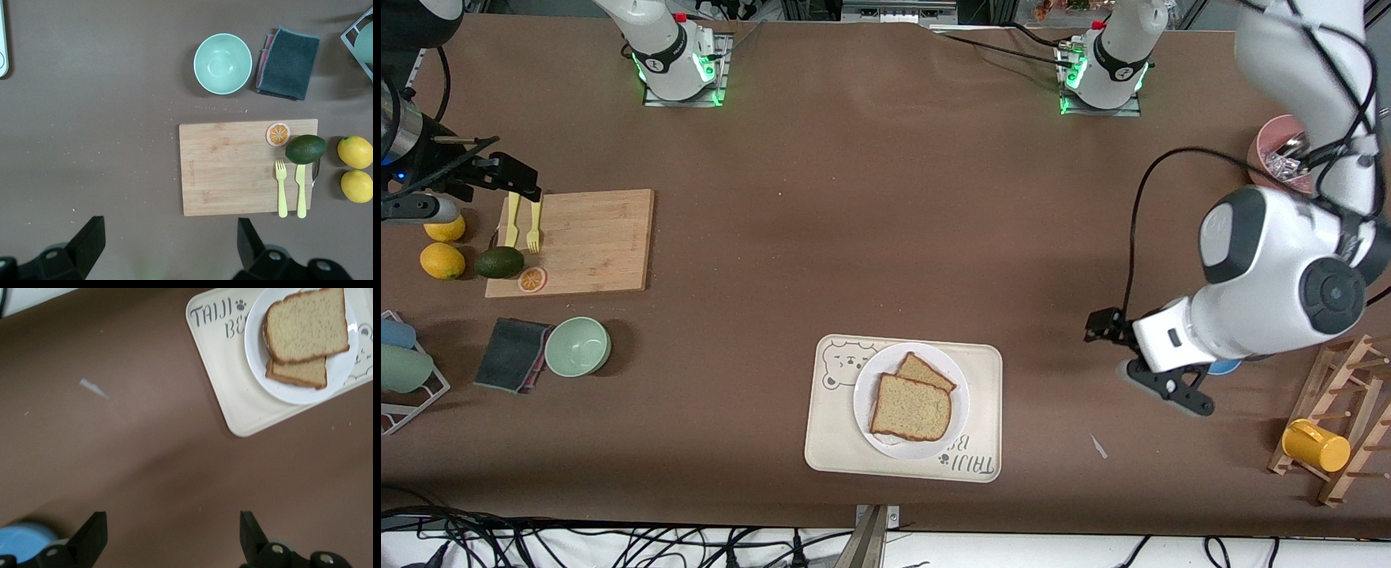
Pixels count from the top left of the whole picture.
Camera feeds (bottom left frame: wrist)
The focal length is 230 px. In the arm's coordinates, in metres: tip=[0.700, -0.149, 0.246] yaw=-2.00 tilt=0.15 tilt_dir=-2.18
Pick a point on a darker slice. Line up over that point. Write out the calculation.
Darker slice: pixel (300, 373)
Where the gripper would land: (162, 449)
Error right in the picture ≈ 0.253 m
Error up in the picture ≈ 0.134 m
Picture right, in the arm's axes = (cos(yaw), sin(yaw)) = (cos(-2.00), sin(-2.00)) = (-0.416, -0.909)
Picture up, in the arm's axes = (-sin(yaw), cos(yaw)) = (0.909, -0.416)
Move = error right × picture right + error up × picture up = 0.253 × (-0.416, -0.909) + 0.134 × (0.909, -0.416) = (0.017, -0.286) m
Goal = tip + move = (0.700, -0.149) + (0.017, -0.286) = (0.717, -0.435) m
Length of the move = √(0.017² + (-0.286)²) = 0.287 m
Lined up before the move (within 0.02 m)? 0.287 ≥ 0.02, so no
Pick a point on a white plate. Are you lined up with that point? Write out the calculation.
White plate: pixel (256, 351)
Where the gripper would land: (162, 449)
Error right in the picture ≈ 0.181 m
Error up in the picture ≈ 0.175 m
Picture right, in the arm's axes = (cos(yaw), sin(yaw)) = (cos(-2.00), sin(-2.00)) = (-0.416, -0.909)
Picture up, in the arm's axes = (-sin(yaw), cos(yaw)) = (0.909, -0.416)
Move = error right × picture right + error up × picture up = 0.181 × (-0.416, -0.909) + 0.175 × (0.909, -0.416) = (0.084, -0.237) m
Goal = tip + move = (0.700, -0.149) + (0.084, -0.237) = (0.784, -0.386) m
Length of the move = √(0.084² + (-0.237)²) = 0.251 m
Lined up (within 0.02 m)? 0.251 ≥ 0.02, so no
